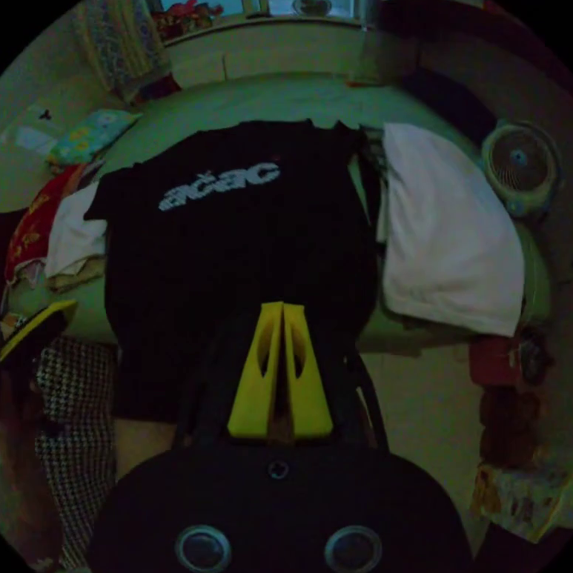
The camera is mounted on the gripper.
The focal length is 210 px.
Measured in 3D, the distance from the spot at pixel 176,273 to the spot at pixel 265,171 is 18.1 in.
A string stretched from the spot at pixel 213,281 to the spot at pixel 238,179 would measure 15.8 in.
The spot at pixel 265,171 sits 27.2 in from the camera.
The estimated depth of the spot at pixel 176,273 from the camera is 22.4 in.
